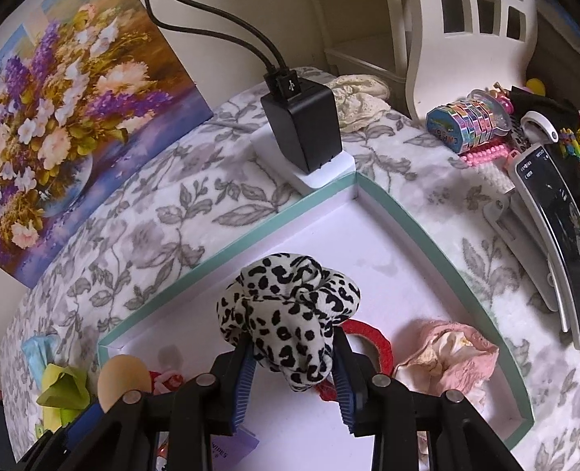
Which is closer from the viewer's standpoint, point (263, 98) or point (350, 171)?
point (263, 98)

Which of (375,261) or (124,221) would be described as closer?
(375,261)

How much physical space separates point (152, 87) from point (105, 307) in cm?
31.0

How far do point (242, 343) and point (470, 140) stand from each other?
10.58 inches

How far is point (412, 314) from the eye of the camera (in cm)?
14.9

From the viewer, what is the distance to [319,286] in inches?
4.29

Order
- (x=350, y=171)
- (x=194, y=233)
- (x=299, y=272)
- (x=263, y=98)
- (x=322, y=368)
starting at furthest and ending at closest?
1. (x=194, y=233)
2. (x=350, y=171)
3. (x=263, y=98)
4. (x=299, y=272)
5. (x=322, y=368)

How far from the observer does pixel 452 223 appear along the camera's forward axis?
0.574 feet

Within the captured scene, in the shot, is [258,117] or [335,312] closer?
[335,312]

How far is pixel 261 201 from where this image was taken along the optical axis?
0.778 feet

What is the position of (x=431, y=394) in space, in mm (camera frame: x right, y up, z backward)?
(81, -86, -103)

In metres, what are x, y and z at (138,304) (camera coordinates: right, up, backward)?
(-0.159, -0.067, -0.221)

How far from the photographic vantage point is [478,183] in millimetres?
186

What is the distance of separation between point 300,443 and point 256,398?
4.5 cm

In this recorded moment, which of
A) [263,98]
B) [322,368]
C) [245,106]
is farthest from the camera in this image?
[245,106]

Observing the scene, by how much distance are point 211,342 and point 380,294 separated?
13.4 centimetres

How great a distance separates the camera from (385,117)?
25.7cm

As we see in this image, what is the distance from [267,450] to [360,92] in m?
0.339

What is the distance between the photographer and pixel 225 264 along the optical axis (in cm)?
19.4

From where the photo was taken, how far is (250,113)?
1.082 feet

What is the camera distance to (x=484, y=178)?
0.629ft

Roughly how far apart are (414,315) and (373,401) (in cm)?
10.2

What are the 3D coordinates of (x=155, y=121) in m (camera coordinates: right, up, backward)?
(-0.204, 0.183, -0.319)
